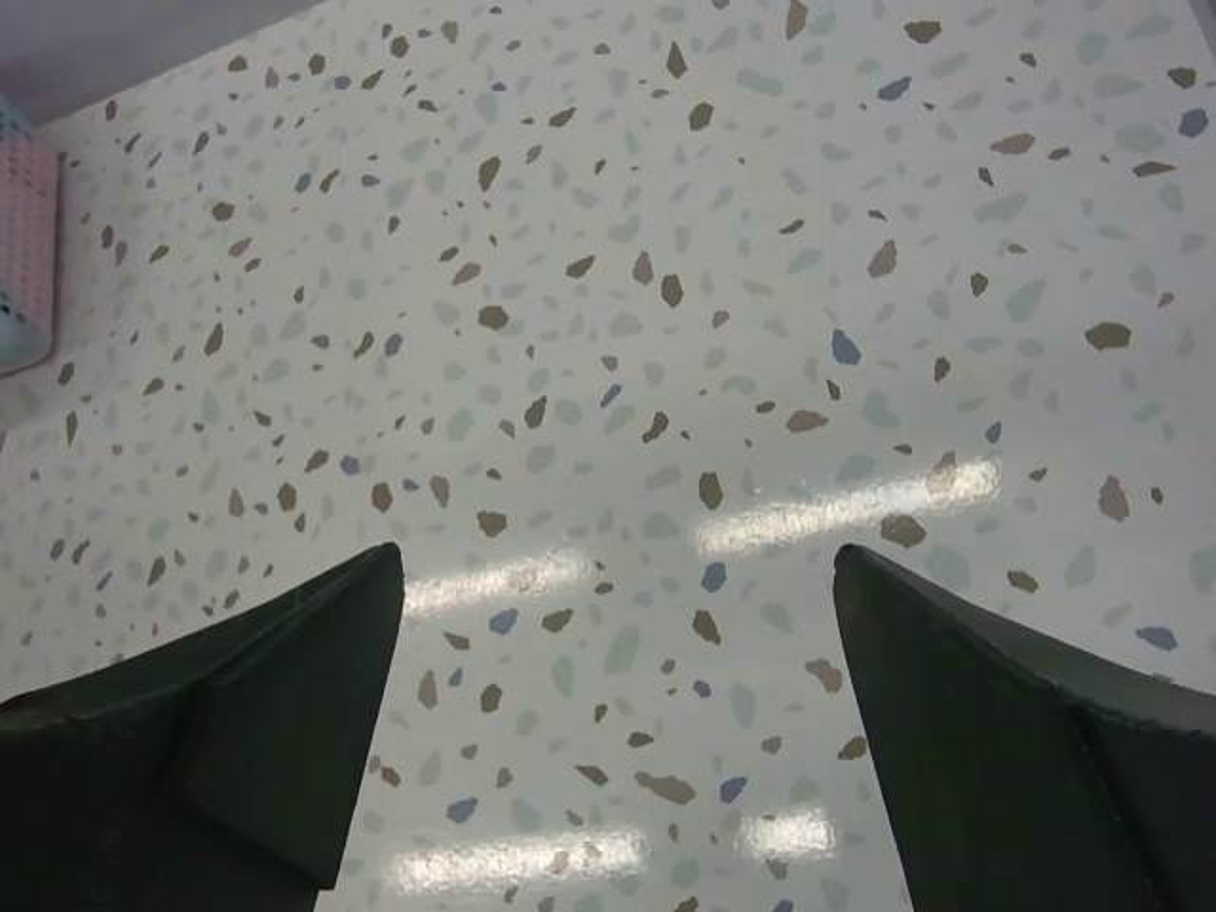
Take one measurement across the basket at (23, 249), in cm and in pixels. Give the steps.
Physical size ≈ 18.2 cm
Edge pixels: (30, 135), (30, 367)
Apparent size = 367 − 135 = 232 px
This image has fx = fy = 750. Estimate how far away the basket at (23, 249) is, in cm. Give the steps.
Distance from the camera = focal length × physical size / apparent size = 750 × 18.2 / 232 = 58.8 cm
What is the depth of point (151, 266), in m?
0.557
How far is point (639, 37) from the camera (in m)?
0.471
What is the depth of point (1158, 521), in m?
0.336
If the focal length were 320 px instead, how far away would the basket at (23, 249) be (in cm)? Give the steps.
Distance from the camera = focal length × physical size / apparent size = 320 × 18.2 / 232 = 25.1 cm
